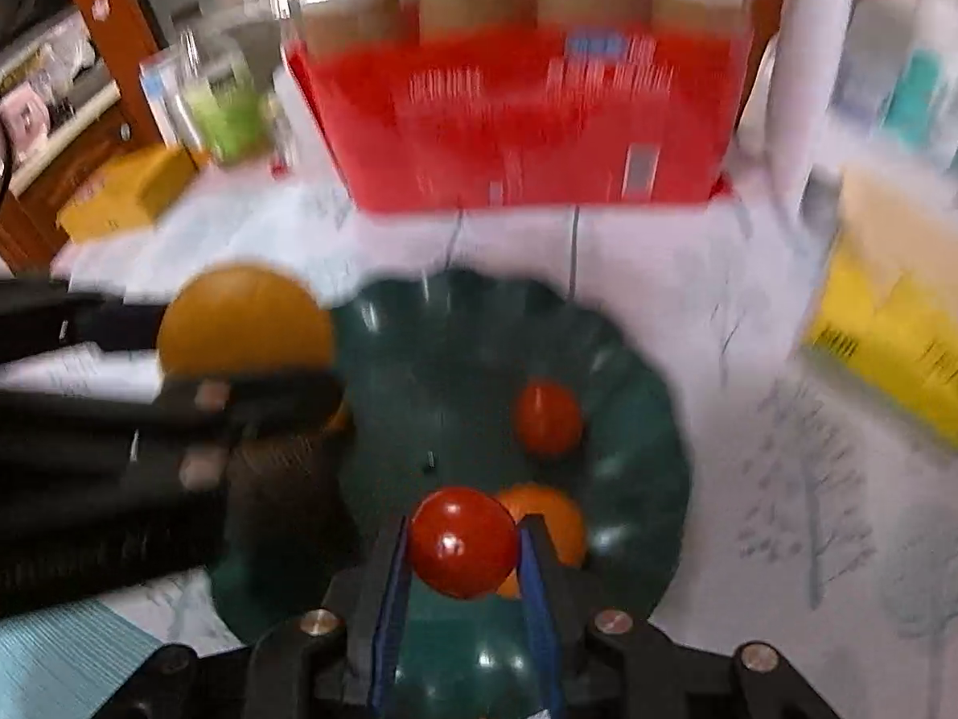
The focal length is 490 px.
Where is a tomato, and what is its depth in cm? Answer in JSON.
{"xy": [462, 542], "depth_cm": 10.3}
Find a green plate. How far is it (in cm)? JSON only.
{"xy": [436, 357], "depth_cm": 27.0}
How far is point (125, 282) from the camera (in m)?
0.39
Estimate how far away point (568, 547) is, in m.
0.18
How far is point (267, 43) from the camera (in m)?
0.36
